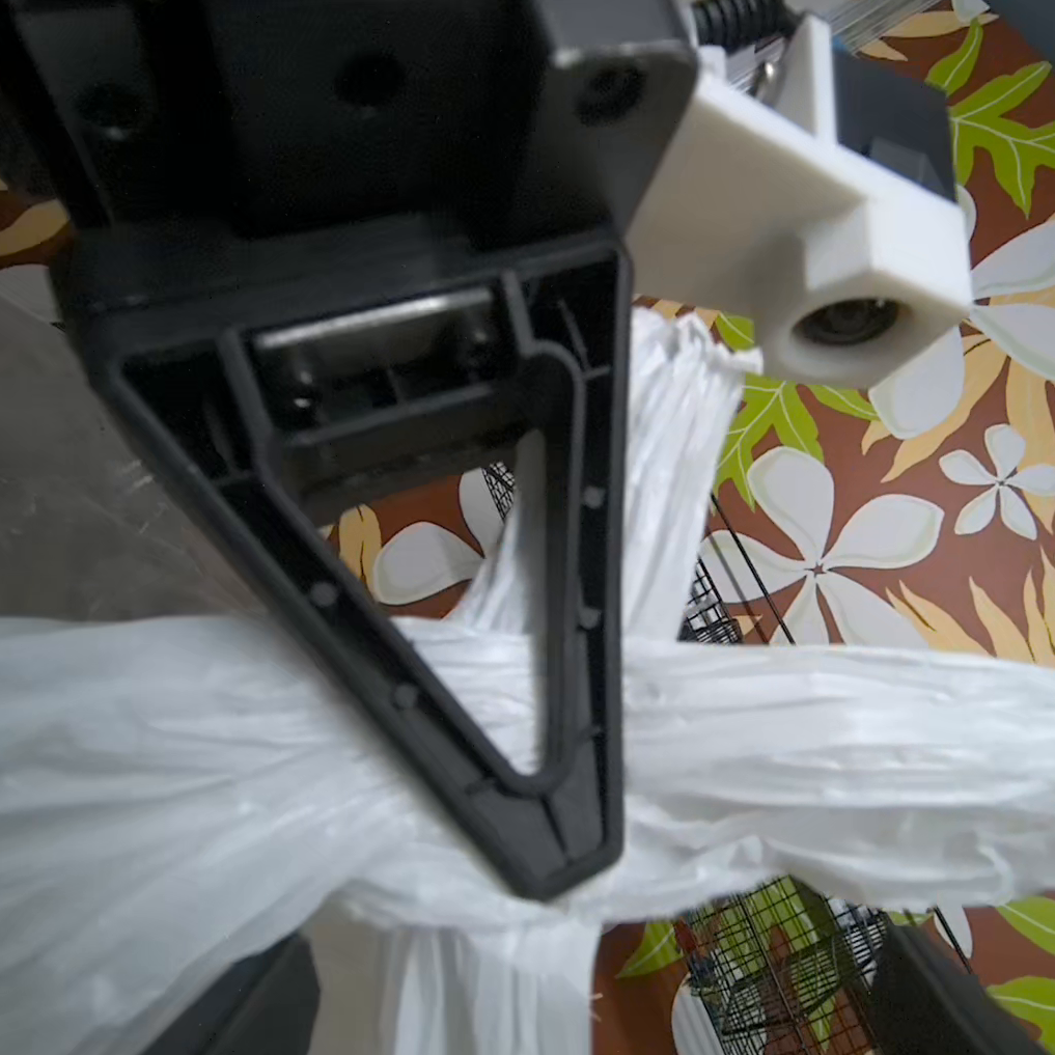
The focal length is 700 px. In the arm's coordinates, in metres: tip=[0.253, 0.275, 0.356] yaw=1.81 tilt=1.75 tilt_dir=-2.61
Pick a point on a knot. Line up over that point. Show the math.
Knot: pixel (419, 894)
Spot straight below the gripper: (596, 964)
Offset right in the image ≈ -0.022 m
Offset up in the image ≈ -0.005 m, ignoring height (the point only appears above the landing spot because of the viewpoint)
Image right, in the arm's axes = (cos(yaw), sin(yaw)) = (cos(1.81), sin(1.81)) = (-0.237, 0.972)
Image up, in the arm's axes = (-sin(yaw), cos(yaw)) = (-0.972, -0.237)
Move = offset right × image right + offset up × image up = -0.022 × (-0.237, 0.972) + (-0.005) × (-0.972, -0.237) = (0.010, -0.020) m
Target = tip + move = (0.253, 0.275) + (0.010, -0.020) = (0.263, 0.255) m
Distance to move = √(0.010² + (-0.020)²) = 0.022 m
Lined up to begin with (within 0.02 m)? 0.022 ≥ 0.02, so no
